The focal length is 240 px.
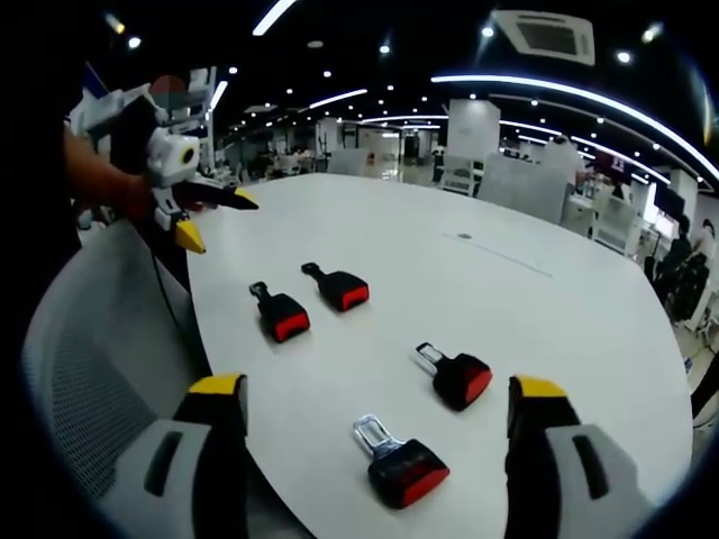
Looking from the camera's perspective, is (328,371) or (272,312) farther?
(272,312)

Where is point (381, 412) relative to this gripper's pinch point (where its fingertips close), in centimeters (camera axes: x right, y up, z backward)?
(0.8, -6.6, -6.9)

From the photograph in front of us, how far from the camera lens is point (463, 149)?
4212mm

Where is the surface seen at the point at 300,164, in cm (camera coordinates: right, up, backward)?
(-154.5, 253.4, -483.2)

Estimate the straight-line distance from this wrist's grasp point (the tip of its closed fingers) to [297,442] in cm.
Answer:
11.3

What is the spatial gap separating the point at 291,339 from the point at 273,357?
35 mm

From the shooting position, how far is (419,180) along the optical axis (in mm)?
5055

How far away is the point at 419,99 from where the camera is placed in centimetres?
469.4

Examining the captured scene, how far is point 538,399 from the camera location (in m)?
0.070

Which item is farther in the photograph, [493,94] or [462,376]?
[493,94]

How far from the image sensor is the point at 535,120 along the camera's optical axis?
12.175 feet

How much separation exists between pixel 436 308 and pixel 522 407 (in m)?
0.265

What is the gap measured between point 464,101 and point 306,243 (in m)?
5.393

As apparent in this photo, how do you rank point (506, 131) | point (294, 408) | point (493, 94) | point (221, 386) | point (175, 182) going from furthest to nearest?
point (506, 131) → point (493, 94) → point (175, 182) → point (294, 408) → point (221, 386)

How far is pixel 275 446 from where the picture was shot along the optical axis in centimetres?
15.6

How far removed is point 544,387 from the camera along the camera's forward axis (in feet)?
0.249

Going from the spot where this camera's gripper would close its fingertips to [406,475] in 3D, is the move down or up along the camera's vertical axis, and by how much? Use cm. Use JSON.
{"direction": "down", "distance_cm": 8.0}

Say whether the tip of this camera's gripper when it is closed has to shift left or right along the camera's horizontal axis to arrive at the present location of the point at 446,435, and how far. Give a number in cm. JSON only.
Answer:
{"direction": "right", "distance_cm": 6.6}

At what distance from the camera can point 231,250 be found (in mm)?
503

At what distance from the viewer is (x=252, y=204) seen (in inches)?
11.98

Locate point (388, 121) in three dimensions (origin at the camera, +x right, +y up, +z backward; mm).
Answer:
(553, 4290, -5599)

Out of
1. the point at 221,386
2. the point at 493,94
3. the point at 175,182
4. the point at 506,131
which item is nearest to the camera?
the point at 221,386

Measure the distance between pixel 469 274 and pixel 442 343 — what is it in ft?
0.647

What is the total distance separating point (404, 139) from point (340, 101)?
2.080 m

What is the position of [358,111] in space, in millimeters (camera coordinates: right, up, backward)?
(-267, 4667, -5582)

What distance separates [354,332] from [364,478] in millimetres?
178

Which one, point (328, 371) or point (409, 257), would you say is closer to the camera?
point (328, 371)
